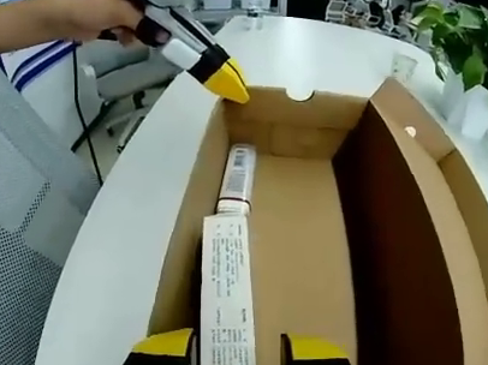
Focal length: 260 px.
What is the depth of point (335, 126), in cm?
25.0
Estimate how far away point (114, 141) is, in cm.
160.3
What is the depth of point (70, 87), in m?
1.361
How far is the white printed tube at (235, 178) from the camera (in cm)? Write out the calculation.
Physical span ≈ 2.6 cm
Opposite edges: (223, 177), (252, 181)
Apparent span = √((252 − 223)² + (181 − 177)²) = 29 px
Depth = focal length × physical span ÷ apparent span = 260 × 2.6 ÷ 29 = 23.3 cm
